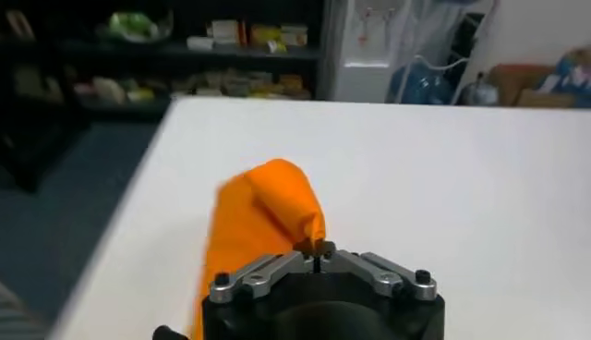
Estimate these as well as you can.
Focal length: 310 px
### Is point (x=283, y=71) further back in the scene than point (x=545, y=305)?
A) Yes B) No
A) Yes

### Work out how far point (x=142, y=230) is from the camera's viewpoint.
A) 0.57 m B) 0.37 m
B) 0.37 m

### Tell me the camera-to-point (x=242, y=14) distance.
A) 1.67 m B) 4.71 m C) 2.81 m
A) 1.67 m

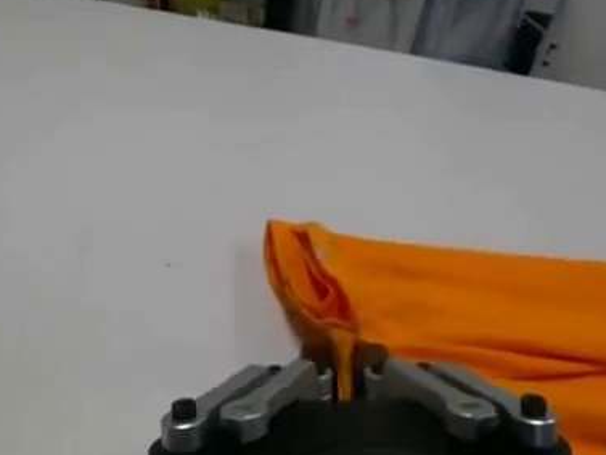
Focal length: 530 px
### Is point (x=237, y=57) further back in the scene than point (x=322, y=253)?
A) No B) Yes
B) Yes

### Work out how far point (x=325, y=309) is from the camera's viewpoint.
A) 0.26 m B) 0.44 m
A) 0.26 m

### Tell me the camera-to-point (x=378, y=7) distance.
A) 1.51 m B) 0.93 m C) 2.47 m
A) 1.51 m

